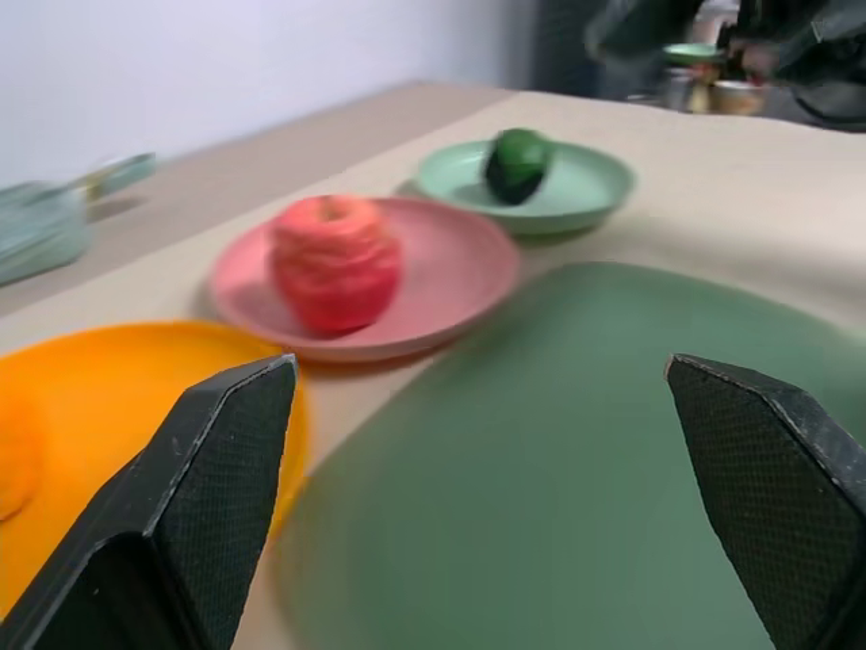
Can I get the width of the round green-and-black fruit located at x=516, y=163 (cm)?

A grasp on the round green-and-black fruit located at x=516, y=163 requires a jaw opening of about 5.0 cm.

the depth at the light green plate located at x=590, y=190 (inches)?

The light green plate located at x=590, y=190 is at a depth of 19.0 in.

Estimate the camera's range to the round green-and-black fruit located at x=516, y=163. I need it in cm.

In this image, the depth of the round green-and-black fruit located at x=516, y=163 is roughly 43.9 cm.

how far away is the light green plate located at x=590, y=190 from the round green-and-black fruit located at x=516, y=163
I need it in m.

The Euclidean distance from the round green-and-black fruit located at x=516, y=163 to the light green plate located at x=590, y=190 measures 0.087 m.

